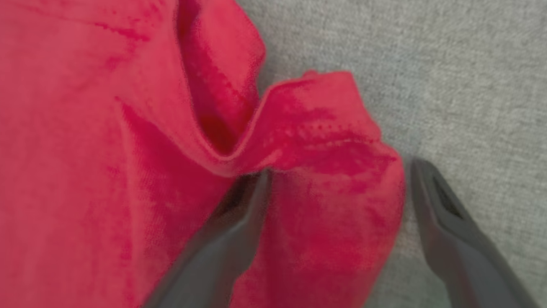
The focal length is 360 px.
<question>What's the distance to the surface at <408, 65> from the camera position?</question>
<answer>That's 11.0 centimeters.</answer>
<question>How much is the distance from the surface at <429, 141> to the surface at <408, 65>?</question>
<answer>Straight line: 2.6 centimeters.</answer>
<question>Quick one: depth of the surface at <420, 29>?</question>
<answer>It's 10.9 centimeters away.</answer>
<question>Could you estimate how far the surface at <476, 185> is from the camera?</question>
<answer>The surface at <476, 185> sits about 10.5 centimeters away.</answer>
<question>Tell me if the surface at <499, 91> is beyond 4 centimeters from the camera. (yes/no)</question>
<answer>yes</answer>
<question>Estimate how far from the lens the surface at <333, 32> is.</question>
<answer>Maybe 11.7 centimeters.</answer>
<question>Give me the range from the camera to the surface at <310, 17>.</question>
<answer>The camera is 11.9 centimeters from the surface at <310, 17>.</answer>
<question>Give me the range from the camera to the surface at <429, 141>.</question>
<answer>Somewhere near 10.8 centimeters.</answer>
